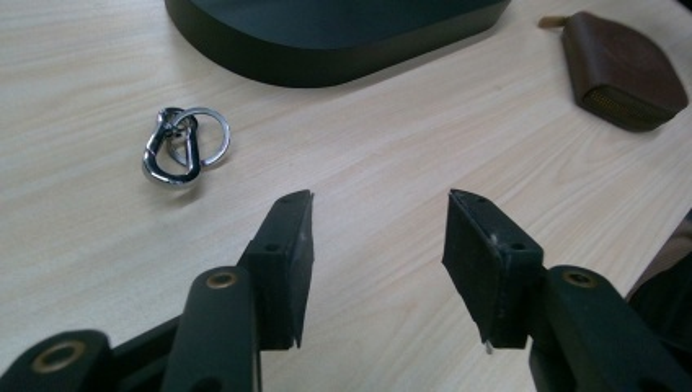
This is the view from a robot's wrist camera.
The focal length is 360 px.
The camera depth at the spot at (x=663, y=177) is 26.5 centimeters.
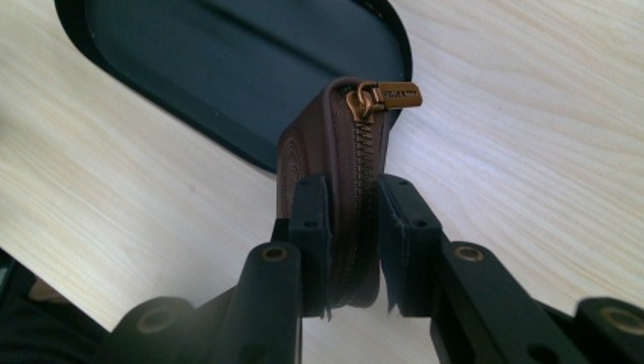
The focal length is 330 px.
The camera depth at the spot at (x=199, y=123) is 27.4 centimeters.
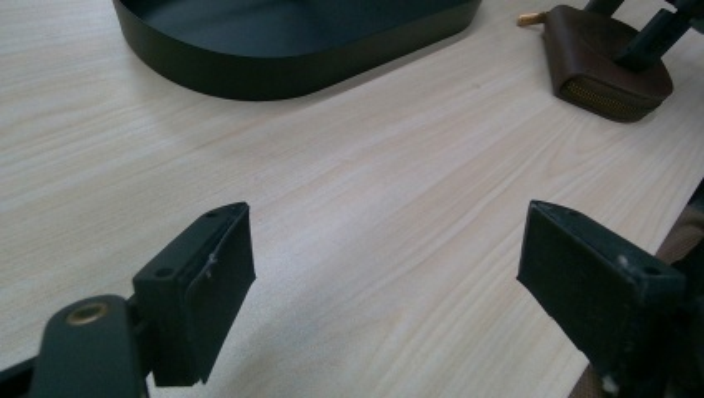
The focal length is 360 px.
The camera depth at the spot at (x=498, y=312) is 16.5 centimeters.
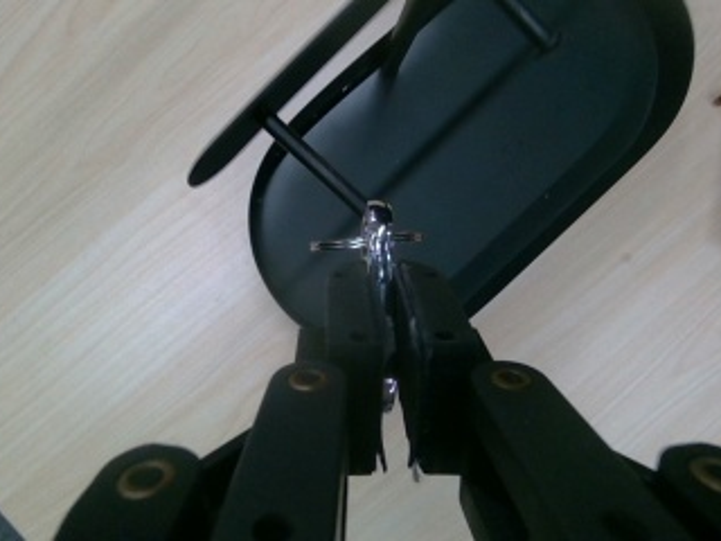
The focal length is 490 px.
The camera depth at the spot at (x=140, y=395) is 29.7 centimeters.
